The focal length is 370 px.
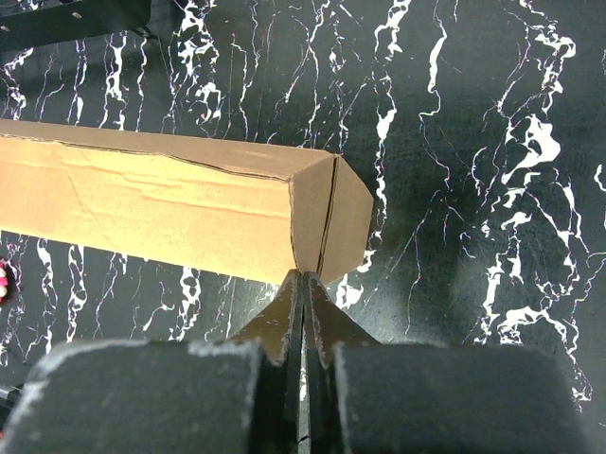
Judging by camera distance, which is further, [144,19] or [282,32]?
[144,19]

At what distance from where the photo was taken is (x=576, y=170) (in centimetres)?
28.5

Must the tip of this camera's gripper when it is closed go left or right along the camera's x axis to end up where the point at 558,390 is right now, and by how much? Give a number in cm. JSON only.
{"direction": "right", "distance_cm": 2.4}

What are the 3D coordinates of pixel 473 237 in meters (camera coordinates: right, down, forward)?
(0.139, 0.006, 0.307)

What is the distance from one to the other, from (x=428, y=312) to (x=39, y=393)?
317mm

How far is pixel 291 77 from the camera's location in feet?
1.19

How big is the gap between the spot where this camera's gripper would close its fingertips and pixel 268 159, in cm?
5.8

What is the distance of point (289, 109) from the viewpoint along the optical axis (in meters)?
0.36

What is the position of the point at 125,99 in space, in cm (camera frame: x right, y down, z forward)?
(-21.0, -15.2, 42.6)

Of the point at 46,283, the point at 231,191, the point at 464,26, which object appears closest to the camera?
the point at 231,191

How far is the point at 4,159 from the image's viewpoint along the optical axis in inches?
8.10

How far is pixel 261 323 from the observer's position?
0.299 feet

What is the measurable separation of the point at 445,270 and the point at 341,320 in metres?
0.25

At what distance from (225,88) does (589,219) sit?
34.8 centimetres

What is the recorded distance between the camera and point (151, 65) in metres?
0.41

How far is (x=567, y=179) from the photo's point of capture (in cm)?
28.7

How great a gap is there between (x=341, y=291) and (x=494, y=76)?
0.23 metres

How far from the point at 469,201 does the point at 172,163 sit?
0.789ft

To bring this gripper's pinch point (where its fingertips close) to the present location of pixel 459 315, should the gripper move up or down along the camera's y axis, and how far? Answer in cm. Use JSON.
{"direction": "down", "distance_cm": 5.1}

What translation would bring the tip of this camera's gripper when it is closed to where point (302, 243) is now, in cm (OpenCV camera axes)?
(0.0, -1.4, 0.7)

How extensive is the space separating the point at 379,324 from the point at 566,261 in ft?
0.51

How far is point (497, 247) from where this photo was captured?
301 millimetres

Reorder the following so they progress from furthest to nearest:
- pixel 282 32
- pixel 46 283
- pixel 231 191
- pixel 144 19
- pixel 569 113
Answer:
pixel 46 283 → pixel 144 19 → pixel 282 32 → pixel 569 113 → pixel 231 191

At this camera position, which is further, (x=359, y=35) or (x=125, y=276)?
(x=125, y=276)

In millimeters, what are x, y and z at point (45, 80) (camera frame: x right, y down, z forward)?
(-332, -192, 467)

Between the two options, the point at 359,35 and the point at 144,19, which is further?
the point at 144,19

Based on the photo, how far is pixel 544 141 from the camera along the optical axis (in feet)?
0.96
